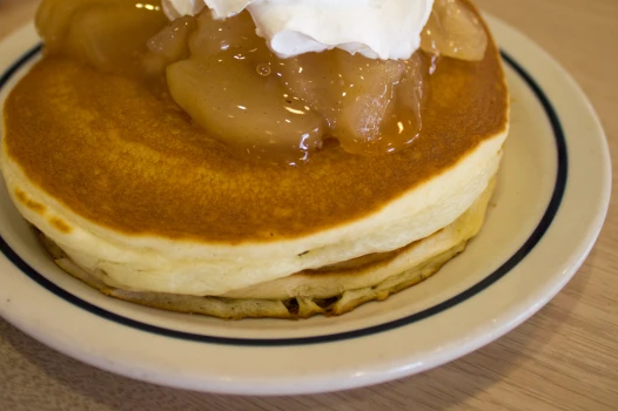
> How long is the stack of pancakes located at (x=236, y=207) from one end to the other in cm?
14.3 centimeters.
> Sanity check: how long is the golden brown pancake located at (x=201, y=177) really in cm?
15.1 centimeters.
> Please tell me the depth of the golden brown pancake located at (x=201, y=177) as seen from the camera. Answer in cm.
27.0 centimeters.
